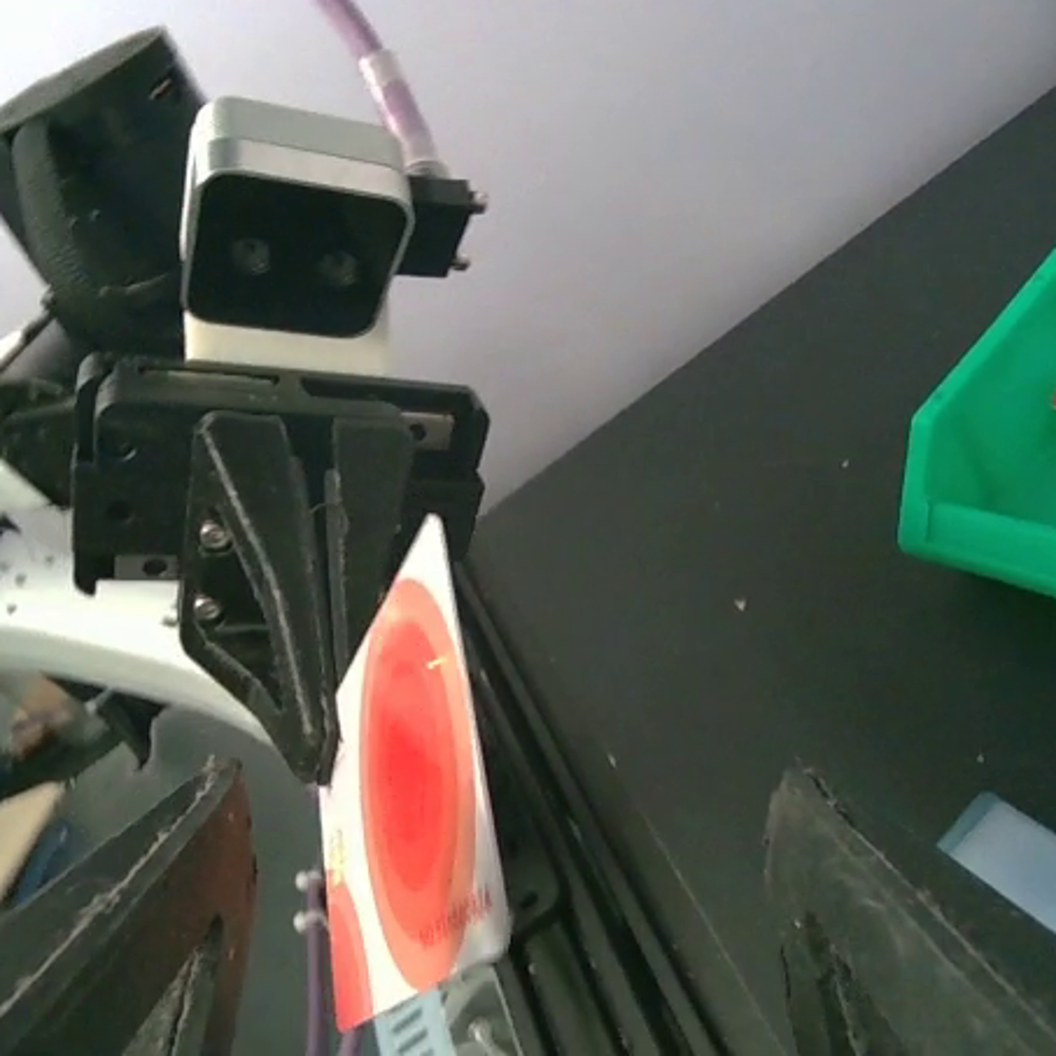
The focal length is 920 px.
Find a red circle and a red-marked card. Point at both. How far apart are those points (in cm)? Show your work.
Red circle: pixel (413, 716), depth ≈ 12.7 cm
Red-marked card: pixel (418, 910), depth ≈ 11.6 cm
Difference across the image ≈ 2.2 cm
Depth difference = 12.7 − 11.6 = 1.1 cm
Total distance = √(difference across the image² + depth difference²) = √(2.2² + 1.1²) = 2.5 cm
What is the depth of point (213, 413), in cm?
20.0
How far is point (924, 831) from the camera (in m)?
0.377
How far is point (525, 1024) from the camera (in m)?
0.411
